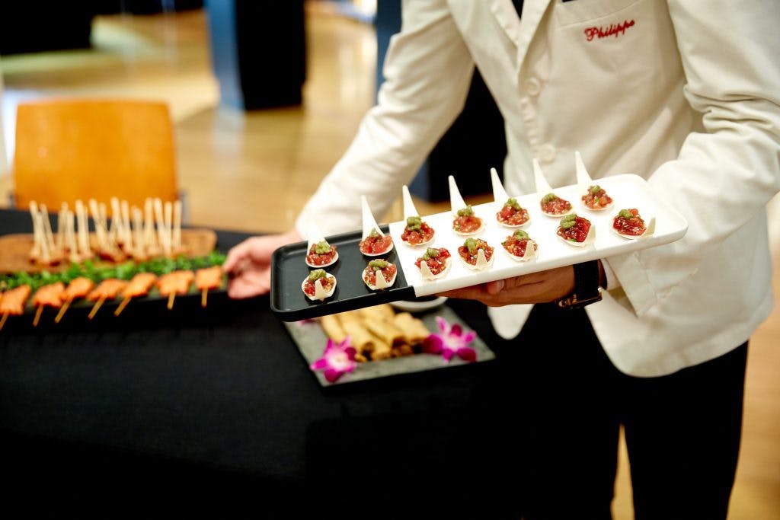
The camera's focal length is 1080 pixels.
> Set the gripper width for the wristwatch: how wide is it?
Approx. 0.03 m.
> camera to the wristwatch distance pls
Approx. 1.29 m.
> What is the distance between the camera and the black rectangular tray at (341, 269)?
Approx. 1.35 m.
